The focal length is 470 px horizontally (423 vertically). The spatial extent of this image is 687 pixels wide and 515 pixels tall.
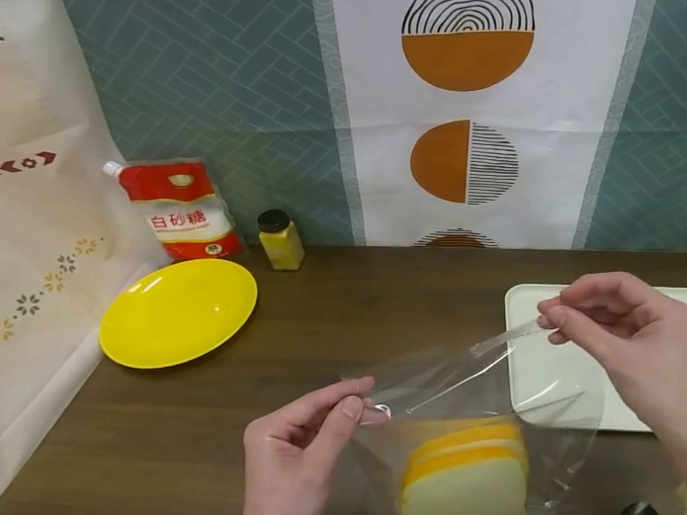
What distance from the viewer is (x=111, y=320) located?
0.701 m

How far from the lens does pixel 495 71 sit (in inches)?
20.42

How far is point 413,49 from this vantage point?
50.9 cm

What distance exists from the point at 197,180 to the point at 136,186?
7.6 centimetres

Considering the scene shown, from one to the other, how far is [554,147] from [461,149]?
4.93 inches

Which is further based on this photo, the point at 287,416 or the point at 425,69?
the point at 425,69

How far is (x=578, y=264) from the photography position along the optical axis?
2.271 feet

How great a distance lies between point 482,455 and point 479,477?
2.2 centimetres

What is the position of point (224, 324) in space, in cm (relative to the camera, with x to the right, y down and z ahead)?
(-15.1, 9.6, 67.2)

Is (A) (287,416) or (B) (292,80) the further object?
(B) (292,80)

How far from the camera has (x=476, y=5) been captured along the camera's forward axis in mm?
471

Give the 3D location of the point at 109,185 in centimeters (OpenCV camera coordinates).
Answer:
(-31.1, -11.1, 70.6)

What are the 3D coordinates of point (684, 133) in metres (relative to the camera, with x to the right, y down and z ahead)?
(0.435, -0.175, 0.517)

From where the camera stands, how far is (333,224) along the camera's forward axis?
0.742m

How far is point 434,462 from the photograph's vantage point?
377mm

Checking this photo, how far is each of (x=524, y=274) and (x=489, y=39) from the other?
388 millimetres

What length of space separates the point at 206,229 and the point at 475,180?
0.408 m

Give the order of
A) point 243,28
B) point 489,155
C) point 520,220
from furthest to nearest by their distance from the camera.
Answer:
point 520,220 → point 489,155 → point 243,28

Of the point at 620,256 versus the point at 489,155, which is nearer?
the point at 489,155

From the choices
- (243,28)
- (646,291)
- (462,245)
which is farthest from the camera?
(462,245)

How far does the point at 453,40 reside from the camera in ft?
1.634

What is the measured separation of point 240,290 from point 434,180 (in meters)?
0.322

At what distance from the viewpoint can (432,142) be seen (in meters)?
0.615
